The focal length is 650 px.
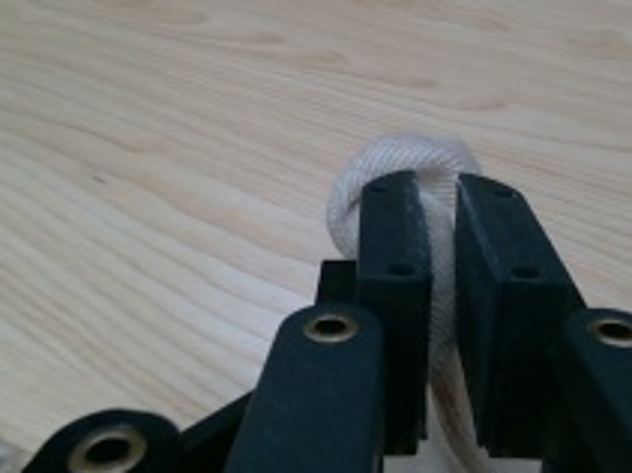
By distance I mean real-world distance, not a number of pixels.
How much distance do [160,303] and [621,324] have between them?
174 mm

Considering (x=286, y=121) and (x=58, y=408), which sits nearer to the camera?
(x=58, y=408)

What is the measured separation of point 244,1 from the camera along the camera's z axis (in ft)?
1.153

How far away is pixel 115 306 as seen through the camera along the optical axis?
0.223 metres

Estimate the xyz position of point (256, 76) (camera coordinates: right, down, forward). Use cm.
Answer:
(-2.7, -7.4, 30.3)

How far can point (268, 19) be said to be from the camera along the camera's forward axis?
13.23 inches

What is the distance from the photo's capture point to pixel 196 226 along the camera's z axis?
0.243 metres

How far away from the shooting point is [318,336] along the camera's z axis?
0.070 m

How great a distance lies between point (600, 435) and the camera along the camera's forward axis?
0.059 metres

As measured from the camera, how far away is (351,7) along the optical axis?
0.337 meters

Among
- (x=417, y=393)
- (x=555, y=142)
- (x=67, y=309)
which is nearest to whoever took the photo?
(x=417, y=393)

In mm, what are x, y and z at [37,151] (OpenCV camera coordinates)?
(-116, -36, 284)

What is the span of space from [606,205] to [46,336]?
195mm

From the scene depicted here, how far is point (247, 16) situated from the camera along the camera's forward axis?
13.44 inches

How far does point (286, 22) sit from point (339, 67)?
0.052 meters

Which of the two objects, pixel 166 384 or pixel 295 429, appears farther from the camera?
pixel 166 384

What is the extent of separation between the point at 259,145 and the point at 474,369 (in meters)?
0.199
